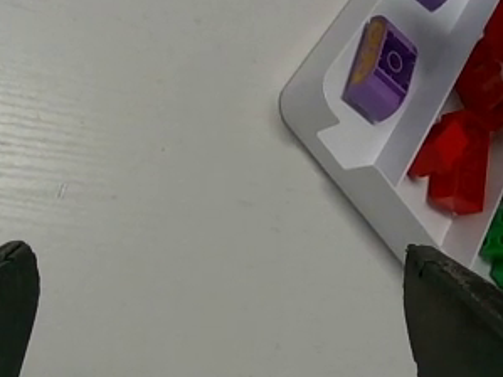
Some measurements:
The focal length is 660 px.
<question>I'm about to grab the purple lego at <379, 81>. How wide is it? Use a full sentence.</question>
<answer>The real width of the purple lego at <379, 81> is roughly 1.5 inches.</answer>
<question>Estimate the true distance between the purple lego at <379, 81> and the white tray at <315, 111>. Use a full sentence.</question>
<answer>The white tray at <315, 111> lies at a distance from the purple lego at <379, 81> of about 2.6 inches.</answer>
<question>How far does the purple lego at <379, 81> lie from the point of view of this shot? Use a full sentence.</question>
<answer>As far as I can tell, the purple lego at <379, 81> is 15.8 inches from the camera.</answer>
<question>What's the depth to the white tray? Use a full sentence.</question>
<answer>Looking through the camera, the white tray is about 14.1 inches away.</answer>
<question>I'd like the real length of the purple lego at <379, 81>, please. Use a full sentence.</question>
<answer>In real life, the purple lego at <379, 81> is about 2.4 inches long.</answer>
